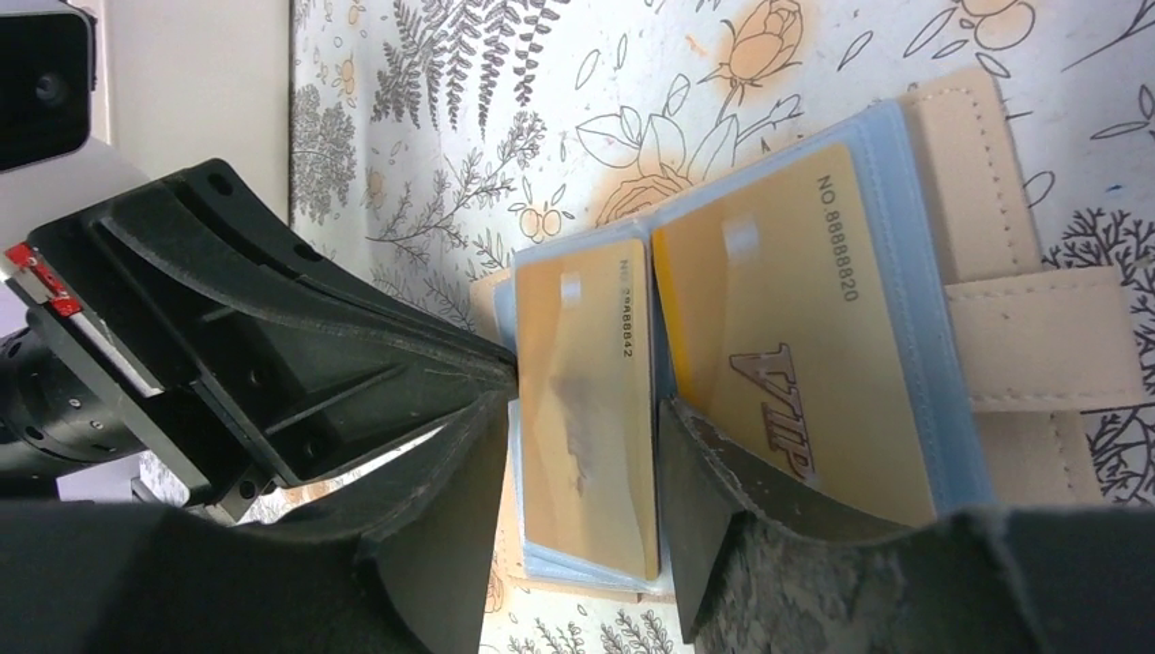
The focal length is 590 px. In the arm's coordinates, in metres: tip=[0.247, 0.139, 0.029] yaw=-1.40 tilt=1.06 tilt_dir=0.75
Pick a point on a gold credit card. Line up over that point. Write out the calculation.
Gold credit card: at (583, 289)
Going straight down, the gripper lands at: (609, 400)
Offset right in the picture ≈ -0.011 m
Offset up in the picture ≈ 0.029 m
Picture right, in the arm's axes = (cos(yaw), sin(yaw)) = (cos(-1.40), sin(-1.40)) = (0.170, -0.985)
Picture up, in the arm's axes = (-sin(yaw), cos(yaw)) = (0.985, 0.170)
Move = offset right × picture right + offset up × picture up = -0.011 × (0.170, -0.985) + 0.029 × (0.985, 0.170) = (0.027, 0.016) m
New position = tip + move = (0.247, 0.139) + (0.027, 0.016) = (0.274, 0.155) m
Distance to move = √(0.027² + 0.016²) = 0.031 m
Lined up to begin with (within 0.02 m)? 0.031 ≥ 0.02, so no
